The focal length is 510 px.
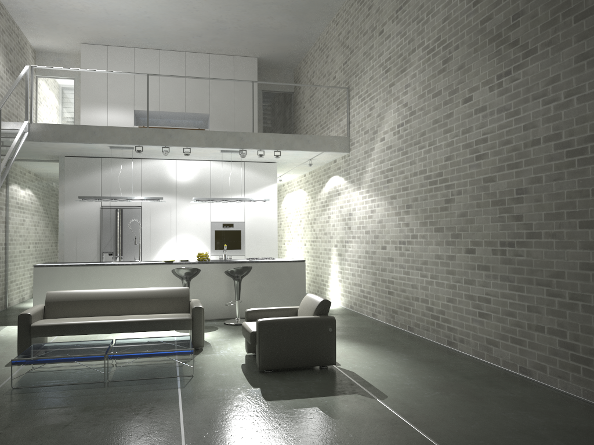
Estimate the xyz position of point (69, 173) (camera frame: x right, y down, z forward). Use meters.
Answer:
(-4.41, -0.95, 9.97)

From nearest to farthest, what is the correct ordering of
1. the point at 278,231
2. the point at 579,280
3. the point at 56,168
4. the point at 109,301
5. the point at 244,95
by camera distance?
the point at 579,280 → the point at 109,301 → the point at 56,168 → the point at 244,95 → the point at 278,231

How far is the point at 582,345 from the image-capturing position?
4.31 m

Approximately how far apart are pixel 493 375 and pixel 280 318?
2186 millimetres

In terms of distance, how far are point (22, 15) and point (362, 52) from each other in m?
7.09

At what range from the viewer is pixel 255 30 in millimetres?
11468

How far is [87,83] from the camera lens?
39.7 ft

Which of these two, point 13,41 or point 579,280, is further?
point 13,41

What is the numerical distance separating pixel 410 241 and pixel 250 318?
269 cm

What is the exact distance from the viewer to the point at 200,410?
4.10m

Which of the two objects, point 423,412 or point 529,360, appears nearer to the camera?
point 423,412

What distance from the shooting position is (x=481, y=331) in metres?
5.69

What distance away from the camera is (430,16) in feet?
22.3

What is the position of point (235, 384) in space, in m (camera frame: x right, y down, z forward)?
(-0.57, 1.52, 4.83)

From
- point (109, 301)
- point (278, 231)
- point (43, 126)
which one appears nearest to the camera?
point (109, 301)

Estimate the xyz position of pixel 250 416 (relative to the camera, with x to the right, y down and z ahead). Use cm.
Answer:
(-35, 149, 394)

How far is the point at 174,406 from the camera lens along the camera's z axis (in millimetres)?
4203

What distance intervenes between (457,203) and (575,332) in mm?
2172

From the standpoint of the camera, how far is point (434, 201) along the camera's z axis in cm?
669

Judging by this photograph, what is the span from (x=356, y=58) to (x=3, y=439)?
807cm

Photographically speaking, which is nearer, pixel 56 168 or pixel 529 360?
pixel 529 360

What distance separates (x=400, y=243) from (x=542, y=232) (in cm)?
300

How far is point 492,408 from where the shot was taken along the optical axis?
4.09 metres
